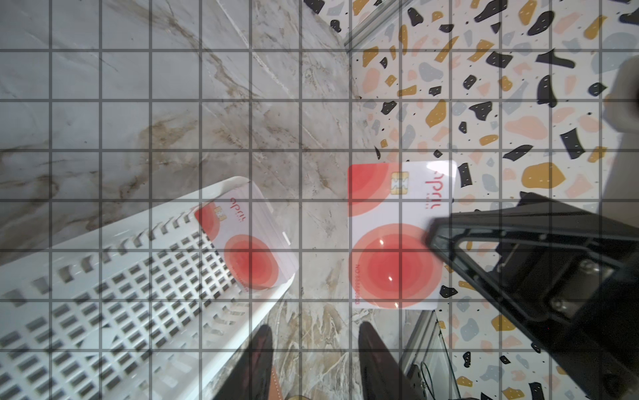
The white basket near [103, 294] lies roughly 14.5 cm from the fingertips.
